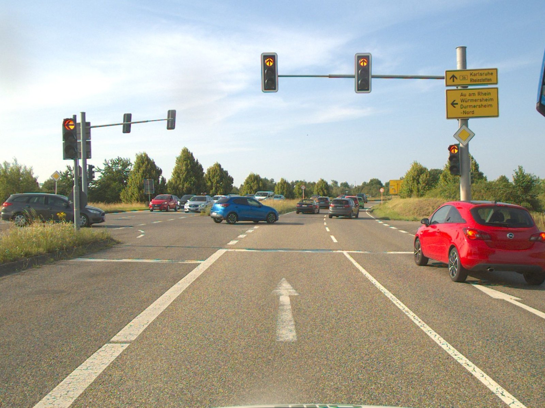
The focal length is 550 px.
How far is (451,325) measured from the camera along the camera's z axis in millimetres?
6598

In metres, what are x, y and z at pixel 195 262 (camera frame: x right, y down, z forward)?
(-1.80, 1.30, 12.91)

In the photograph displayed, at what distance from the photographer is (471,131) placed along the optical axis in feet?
69.1

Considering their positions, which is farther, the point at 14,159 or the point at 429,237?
the point at 14,159

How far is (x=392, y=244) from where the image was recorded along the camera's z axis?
59.5ft

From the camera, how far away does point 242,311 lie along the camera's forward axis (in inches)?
294

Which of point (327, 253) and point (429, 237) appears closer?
point (429, 237)

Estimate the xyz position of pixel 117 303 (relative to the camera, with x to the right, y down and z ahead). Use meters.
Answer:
(-2.21, 1.36, 7.91)

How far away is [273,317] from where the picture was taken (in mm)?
7079

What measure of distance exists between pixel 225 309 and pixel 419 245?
6.62 meters

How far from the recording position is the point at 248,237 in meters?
20.6

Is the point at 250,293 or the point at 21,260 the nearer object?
the point at 250,293

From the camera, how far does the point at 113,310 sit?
7418 mm

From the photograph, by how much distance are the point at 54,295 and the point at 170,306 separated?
6.73 feet

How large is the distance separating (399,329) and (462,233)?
413cm

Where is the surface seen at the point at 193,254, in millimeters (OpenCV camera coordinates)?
(-2082, 1283, 14564)

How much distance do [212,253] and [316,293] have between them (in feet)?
21.4

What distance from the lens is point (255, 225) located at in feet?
96.1

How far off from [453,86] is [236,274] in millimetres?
13801

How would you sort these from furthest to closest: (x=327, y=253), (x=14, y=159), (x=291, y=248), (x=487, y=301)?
(x=14, y=159) > (x=291, y=248) > (x=327, y=253) > (x=487, y=301)

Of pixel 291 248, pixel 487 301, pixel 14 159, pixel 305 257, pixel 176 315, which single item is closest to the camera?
pixel 176 315

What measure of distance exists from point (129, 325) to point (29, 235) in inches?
330

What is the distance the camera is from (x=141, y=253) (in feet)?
48.8
